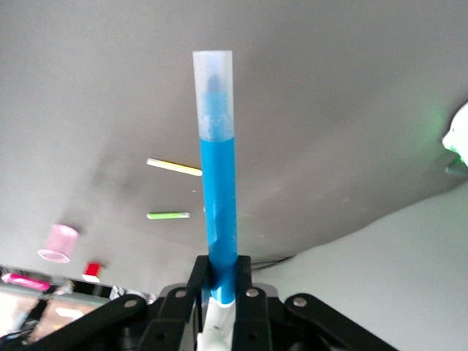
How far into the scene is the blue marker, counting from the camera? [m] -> 0.113
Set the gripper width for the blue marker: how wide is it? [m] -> 0.016
